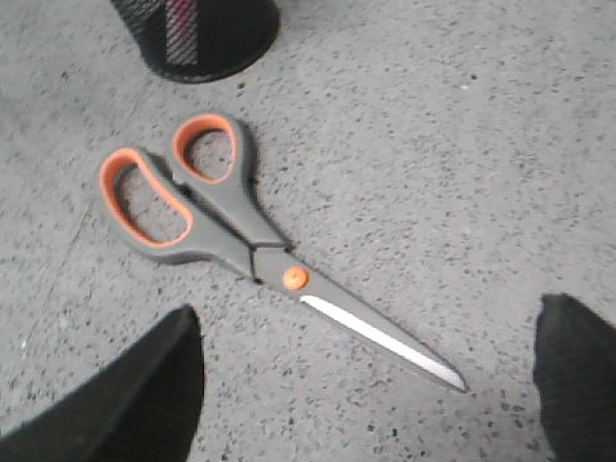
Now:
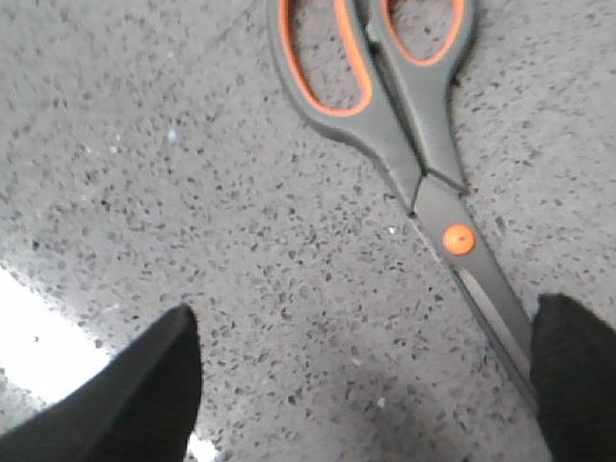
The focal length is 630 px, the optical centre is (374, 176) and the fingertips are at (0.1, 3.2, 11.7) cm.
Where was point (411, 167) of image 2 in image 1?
[240, 249]
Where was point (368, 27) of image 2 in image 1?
[173, 177]
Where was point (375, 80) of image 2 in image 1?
[191, 208]
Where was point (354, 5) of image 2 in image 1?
[158, 169]
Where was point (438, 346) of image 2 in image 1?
[316, 359]
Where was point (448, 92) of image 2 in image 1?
[249, 189]
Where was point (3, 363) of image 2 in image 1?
out of view
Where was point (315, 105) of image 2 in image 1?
[157, 245]
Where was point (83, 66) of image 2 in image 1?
out of view
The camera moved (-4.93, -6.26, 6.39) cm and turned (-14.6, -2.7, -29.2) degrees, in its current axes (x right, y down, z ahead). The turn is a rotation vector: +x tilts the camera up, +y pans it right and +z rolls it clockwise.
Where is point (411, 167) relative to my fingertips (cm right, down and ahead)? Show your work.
Same point in image 1: (240, 249)
Lens distortion: small
Corrected for the turn = (240, 249) rotated by (14.6, 2.7, 29.2) degrees = (290, 26)
Disparity in y = 26 - 167 = -141 px
Pixels from centre = 26 - 176 = -150 px
Depth = (focal length × move down - pixels from centre × move ahead) / disparity = (630 × (-6.26) - (-150) × 6.39) / (-141) = (-3943.8 - (-958.5)) / (-141) = -2985.3 / (-141) = 21.2 cm
Right of the camera = (x - centre x) × depth / focal length = (411 - 374) × 21.2 / 630 = 1.2 cm
Down from the camera = (y - centre y) × depth / focal length = (167 - 176) × 21.2 / 630 = -0.3 cm
Offset = (right, down, depth) - fingertips = (1.2, -0.3, 21.2) - (0.1, 3.2, 11.7) = (1.1, -3.5, 9.5) cm
Between the fingers? no
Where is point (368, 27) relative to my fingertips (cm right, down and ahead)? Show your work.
Same point in image 1: (173, 177)
Lens distortion: small
Corrected for the turn = (173, 177) rotated by (14.6, 2.7, 29.2) degrees = (262, -75)
Disparity in x = 262 - 368 = -106 px
Pixels from centre = 262 - 374 = -112 px
Depth = (focal length × move right - pixels from centre × move ahead) / disparity = (630 × (-4.93) - (-112) × 6.39) / (-106) = (-3105.9 - (-715.68)) / (-106) = -2390.22 / (-106) = 22.5 cm
Right of the camera = (x - centre x) × depth / focal length = (368 - 374) × 22.5 / 630 = -0.2 cm
Down from the camera = (y - centre y) × depth / focal length = (27 - 176) × 22.5 / 630 = -5.3 cm
Offset = (right, down, depth) - fingertips = (-0.2, -5.3, 22.5) - (0.1, 3.2, 11.7) = (-0.3, -8.5, 10.8) cm
Between the fingers? no
